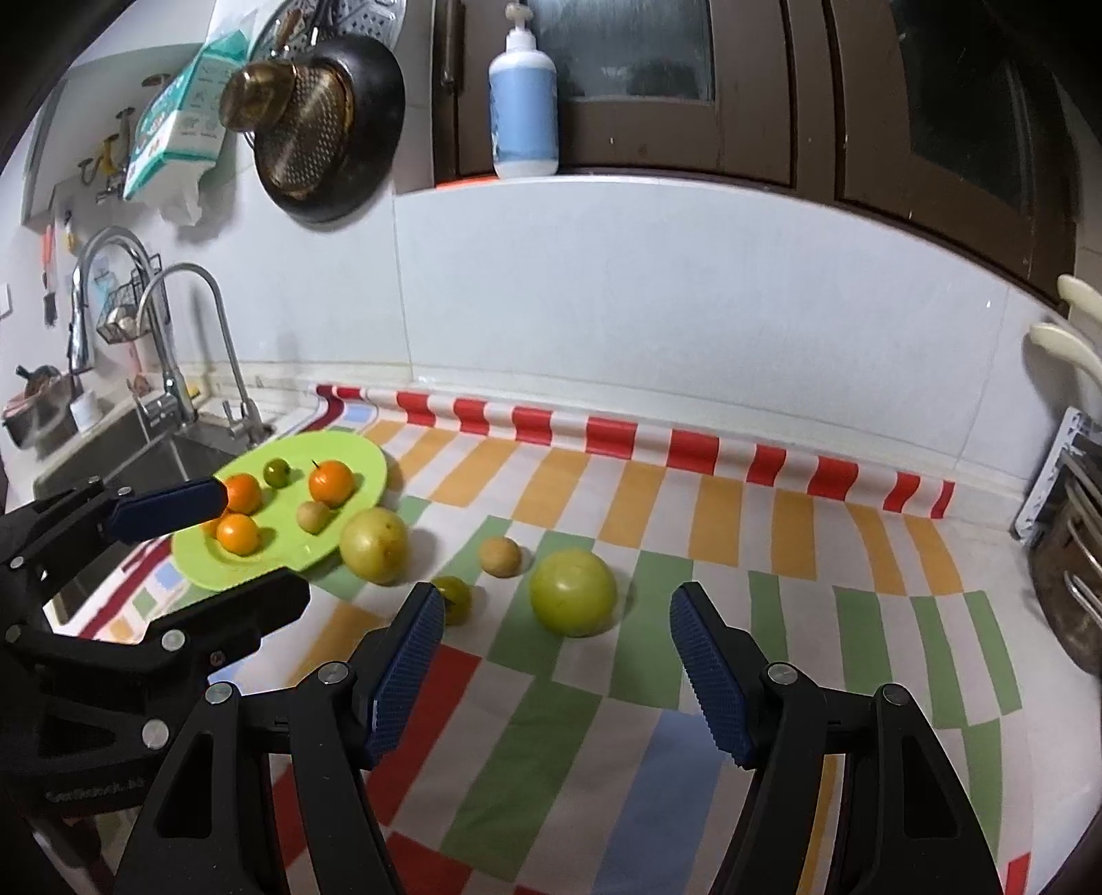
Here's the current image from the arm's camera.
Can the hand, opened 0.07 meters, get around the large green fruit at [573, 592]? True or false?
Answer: true
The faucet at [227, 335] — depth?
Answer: approx. 0.380 meters
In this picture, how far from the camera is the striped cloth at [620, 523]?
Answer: approx. 0.318 meters
